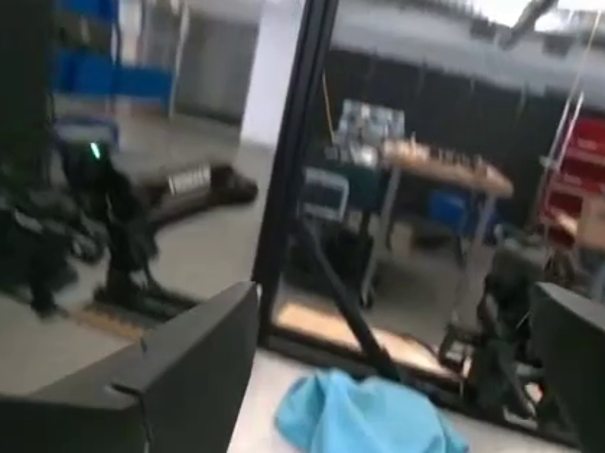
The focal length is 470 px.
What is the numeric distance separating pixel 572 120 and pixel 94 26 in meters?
3.375

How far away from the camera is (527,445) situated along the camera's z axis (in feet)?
2.054

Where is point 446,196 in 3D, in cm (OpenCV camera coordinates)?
(102.5, -21.0, 323.8)

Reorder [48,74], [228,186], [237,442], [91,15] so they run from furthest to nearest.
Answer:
[91,15]
[48,74]
[228,186]
[237,442]

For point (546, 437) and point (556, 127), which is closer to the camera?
point (546, 437)

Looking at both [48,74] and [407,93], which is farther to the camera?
[407,93]

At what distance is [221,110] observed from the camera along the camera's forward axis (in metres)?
3.764

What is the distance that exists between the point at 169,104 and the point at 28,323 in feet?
7.146

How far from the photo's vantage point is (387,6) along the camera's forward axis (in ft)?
11.569

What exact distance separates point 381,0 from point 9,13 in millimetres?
2521

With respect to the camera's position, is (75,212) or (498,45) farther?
(498,45)

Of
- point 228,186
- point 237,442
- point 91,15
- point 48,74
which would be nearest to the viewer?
point 237,442

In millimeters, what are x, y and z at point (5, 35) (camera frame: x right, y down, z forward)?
(-1190, -771, 1985)

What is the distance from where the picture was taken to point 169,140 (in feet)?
11.662

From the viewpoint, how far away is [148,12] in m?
3.279

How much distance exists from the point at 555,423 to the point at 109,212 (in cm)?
71.2

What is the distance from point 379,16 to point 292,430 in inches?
141.13

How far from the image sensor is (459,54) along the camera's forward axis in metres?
3.514

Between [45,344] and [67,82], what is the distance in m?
1.582

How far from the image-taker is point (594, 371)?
76mm

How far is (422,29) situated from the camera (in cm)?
352.3

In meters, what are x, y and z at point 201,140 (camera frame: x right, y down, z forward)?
(-0.772, -0.667, 3.715)

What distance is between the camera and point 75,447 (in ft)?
0.158
